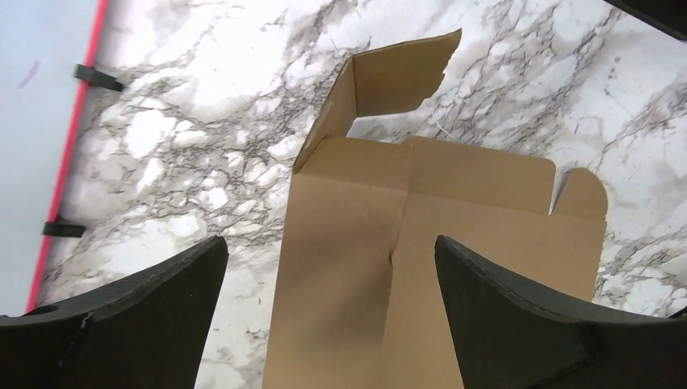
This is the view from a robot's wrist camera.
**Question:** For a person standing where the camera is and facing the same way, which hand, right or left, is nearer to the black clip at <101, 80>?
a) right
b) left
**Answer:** b)

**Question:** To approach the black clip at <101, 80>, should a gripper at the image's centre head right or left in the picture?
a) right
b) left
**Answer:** b)

